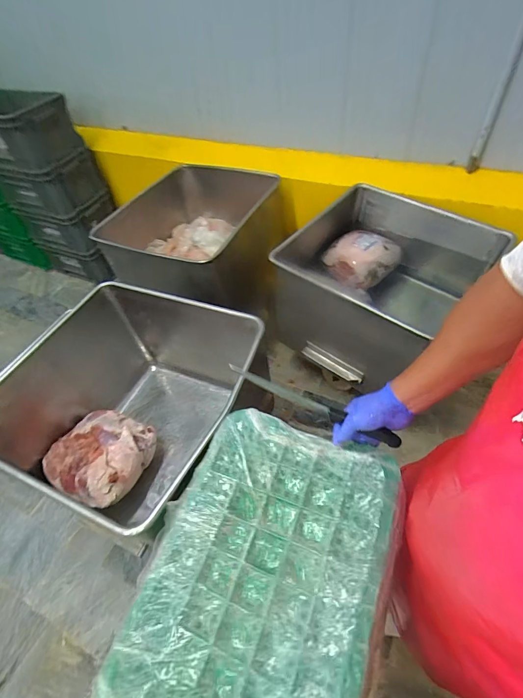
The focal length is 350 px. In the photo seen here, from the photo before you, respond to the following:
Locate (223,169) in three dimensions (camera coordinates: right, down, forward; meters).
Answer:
(-0.186, -0.888, 1.714)

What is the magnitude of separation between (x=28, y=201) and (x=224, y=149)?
1103 millimetres

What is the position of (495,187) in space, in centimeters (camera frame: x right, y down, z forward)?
(83.5, -57.6, 123.8)

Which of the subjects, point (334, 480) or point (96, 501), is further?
point (96, 501)

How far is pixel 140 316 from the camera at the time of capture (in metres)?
1.34

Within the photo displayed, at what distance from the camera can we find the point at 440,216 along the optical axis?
1349 mm

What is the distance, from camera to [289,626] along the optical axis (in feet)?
1.69

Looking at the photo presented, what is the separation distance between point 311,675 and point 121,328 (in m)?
1.25

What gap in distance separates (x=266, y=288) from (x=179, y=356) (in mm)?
548

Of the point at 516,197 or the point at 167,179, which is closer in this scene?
the point at 516,197

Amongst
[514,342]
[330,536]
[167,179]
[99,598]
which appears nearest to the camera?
[514,342]

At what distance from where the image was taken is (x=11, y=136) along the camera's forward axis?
5.271ft

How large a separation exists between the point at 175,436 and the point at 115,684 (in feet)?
2.90

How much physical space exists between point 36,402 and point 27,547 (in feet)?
2.04

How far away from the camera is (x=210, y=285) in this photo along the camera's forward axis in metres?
1.55

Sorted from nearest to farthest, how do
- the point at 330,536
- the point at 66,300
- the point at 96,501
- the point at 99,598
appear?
the point at 330,536 < the point at 96,501 < the point at 99,598 < the point at 66,300

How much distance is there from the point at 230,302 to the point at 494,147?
115.2 centimetres

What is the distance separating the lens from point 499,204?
1.25 metres

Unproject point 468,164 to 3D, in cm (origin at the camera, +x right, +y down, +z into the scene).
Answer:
(78.0, -69.5, 130.6)

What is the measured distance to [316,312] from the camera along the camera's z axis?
4.079 feet

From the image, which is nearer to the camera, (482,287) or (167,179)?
(482,287)

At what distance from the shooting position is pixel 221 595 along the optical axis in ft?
1.83

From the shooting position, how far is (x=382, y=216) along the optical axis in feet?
4.72
